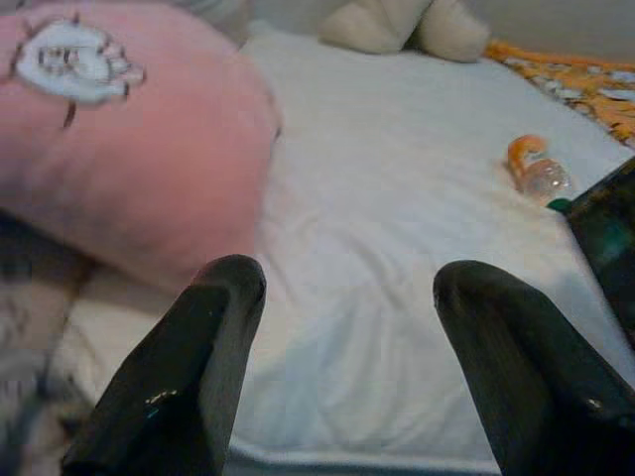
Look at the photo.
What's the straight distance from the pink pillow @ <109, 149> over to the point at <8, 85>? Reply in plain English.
Around 6.4 cm.
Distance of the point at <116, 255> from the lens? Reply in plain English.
The point at <116, 255> sits about 28.1 cm away.
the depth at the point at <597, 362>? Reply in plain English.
Roughly 6.2 cm from the viewpoint.
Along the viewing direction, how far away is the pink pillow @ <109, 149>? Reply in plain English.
That's 25.9 cm.
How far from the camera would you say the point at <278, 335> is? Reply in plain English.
33.2 cm or so.
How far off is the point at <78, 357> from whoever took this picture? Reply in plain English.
I'd estimate 28.7 cm.
